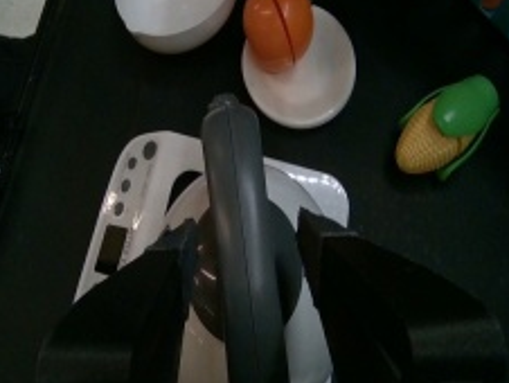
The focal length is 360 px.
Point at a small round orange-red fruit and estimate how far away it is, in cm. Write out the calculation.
Position in the image: (278, 19)
Endpoints: (244, 22), (311, 22)
Size in the image = 311 - 244 = 67 px
Real size ≈ 5.0 cm
Distance = focal length * real size / size in the image = 360 * 5.0 / 67 = 26.9 cm
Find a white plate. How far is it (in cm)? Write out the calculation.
Position in the image: (305, 95)
Endpoints: (252, 98), (353, 48)
Size in the image = sqrt((353 - 252)^2 + (98 - 48)^2) = 113 px
Real size ≈ 8.6 cm
Distance = focal length * real size / size in the image = 360 * 8.6 / 113 = 27.4 cm
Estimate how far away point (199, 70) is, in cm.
31.5
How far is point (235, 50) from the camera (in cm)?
31.8
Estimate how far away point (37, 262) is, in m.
0.27
